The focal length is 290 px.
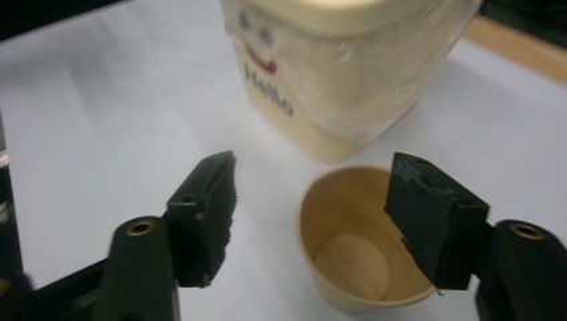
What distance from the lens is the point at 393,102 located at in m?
0.195

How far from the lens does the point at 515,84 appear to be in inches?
12.05

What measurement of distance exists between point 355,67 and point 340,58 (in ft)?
0.035

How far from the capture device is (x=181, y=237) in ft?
0.233

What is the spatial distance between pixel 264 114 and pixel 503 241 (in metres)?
0.249

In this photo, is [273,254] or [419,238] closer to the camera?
[419,238]

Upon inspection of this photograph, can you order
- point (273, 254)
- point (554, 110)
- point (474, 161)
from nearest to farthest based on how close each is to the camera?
point (273, 254) < point (474, 161) < point (554, 110)

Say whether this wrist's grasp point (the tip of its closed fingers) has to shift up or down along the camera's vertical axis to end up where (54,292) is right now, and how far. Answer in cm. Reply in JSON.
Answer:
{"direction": "down", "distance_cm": 2.0}

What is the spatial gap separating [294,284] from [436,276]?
0.145m

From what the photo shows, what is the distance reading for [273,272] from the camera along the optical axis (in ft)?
0.688

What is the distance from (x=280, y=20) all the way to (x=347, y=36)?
46mm

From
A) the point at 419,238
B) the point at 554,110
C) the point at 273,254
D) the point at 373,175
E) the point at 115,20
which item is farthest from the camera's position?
the point at 115,20

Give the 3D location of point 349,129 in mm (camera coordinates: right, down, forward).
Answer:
(46, -22, 202)

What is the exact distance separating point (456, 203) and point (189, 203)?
0.208ft

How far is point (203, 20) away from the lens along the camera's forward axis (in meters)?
0.425

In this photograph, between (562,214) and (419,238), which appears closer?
(419,238)

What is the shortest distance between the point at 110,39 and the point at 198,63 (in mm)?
158

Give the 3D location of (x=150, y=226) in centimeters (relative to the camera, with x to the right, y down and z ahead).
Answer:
(-3.1, 1.6, 6.8)

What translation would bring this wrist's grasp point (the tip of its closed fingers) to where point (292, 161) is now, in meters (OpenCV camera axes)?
(0.000, -0.006, 0.155)

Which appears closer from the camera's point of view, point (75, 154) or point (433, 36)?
point (433, 36)

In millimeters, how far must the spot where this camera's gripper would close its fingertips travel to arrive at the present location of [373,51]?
92

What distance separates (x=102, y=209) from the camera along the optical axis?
0.824 ft

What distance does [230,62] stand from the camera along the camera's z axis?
362 mm

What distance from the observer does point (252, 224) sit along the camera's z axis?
0.233 m

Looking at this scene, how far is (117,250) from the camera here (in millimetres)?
61

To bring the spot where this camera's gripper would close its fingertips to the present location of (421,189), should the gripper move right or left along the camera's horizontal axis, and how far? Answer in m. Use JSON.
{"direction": "right", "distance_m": 0.030}

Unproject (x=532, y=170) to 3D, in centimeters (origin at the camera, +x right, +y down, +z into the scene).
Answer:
(21.2, 0.9, 24.5)
